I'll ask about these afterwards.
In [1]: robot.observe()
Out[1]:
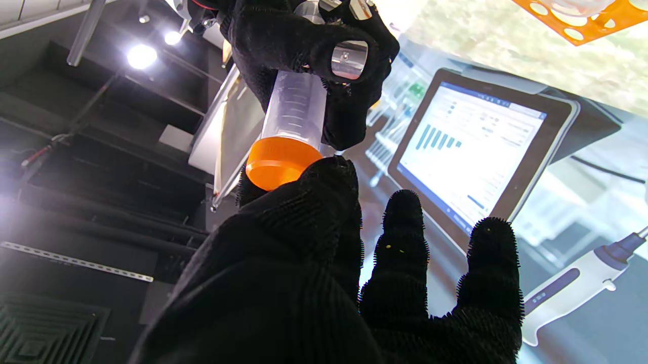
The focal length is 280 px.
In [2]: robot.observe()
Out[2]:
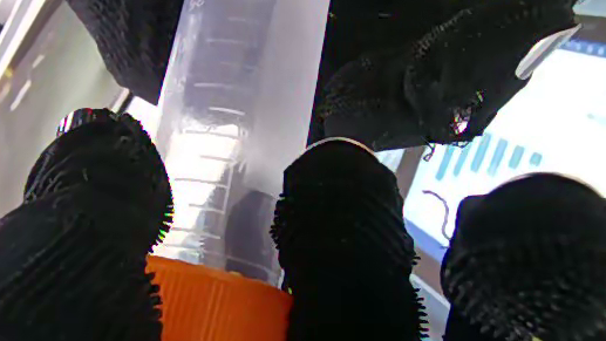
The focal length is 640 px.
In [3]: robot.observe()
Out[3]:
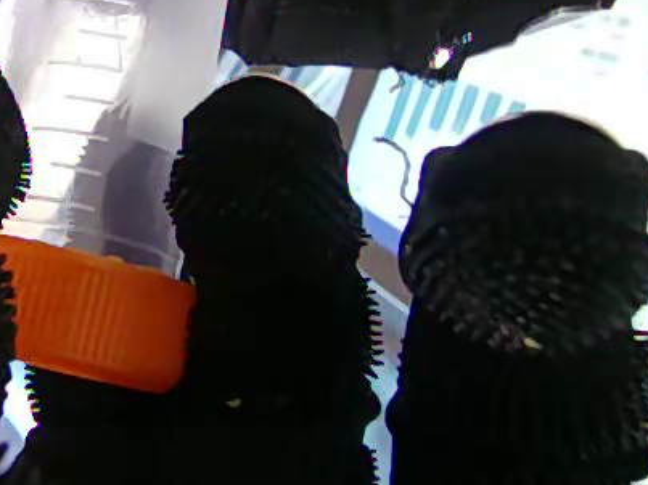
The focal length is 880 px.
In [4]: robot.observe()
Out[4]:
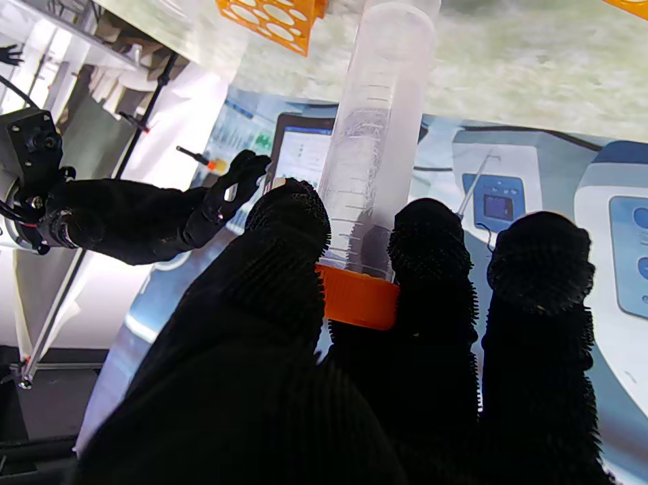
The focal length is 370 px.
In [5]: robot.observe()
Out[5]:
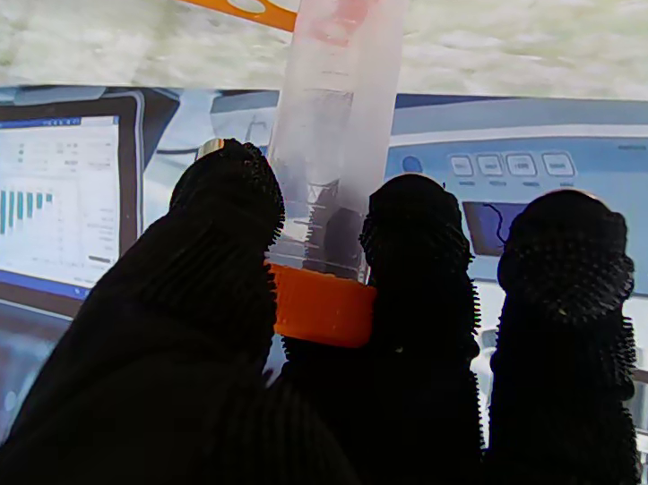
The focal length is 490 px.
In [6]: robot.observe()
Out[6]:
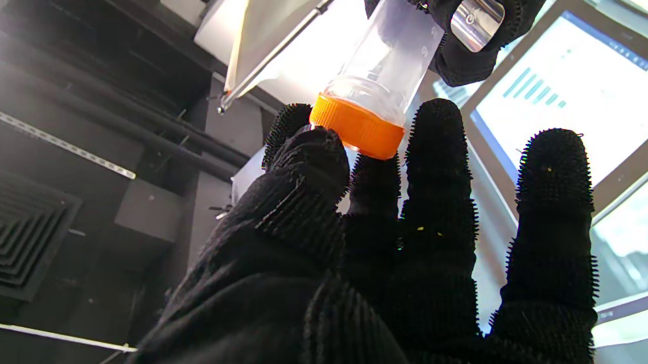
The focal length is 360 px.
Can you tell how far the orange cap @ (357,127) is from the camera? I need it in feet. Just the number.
0.4
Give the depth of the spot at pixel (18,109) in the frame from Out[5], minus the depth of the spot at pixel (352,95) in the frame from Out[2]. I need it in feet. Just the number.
2.4
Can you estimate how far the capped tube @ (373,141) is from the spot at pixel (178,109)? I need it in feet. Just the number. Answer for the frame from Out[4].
4.7
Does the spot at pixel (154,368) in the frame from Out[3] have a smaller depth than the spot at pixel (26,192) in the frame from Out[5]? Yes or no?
yes
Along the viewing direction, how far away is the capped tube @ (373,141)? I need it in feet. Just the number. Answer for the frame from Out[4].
0.4
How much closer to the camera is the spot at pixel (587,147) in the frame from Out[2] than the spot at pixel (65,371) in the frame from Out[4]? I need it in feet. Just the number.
10.1
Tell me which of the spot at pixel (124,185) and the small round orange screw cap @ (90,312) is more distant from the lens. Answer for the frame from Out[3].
spot at pixel (124,185)
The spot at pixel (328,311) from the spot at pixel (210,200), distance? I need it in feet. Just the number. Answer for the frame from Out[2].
0.1
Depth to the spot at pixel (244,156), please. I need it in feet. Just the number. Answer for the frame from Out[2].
0.4
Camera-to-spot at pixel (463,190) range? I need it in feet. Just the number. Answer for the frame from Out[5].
1.9
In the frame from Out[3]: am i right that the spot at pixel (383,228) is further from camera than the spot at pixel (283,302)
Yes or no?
yes
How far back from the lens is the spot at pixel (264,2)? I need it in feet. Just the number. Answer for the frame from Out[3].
0.5
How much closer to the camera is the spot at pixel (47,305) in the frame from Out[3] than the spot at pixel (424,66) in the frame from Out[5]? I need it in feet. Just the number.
0.9
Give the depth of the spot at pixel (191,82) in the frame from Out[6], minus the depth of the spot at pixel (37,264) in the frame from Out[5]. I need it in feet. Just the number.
7.2
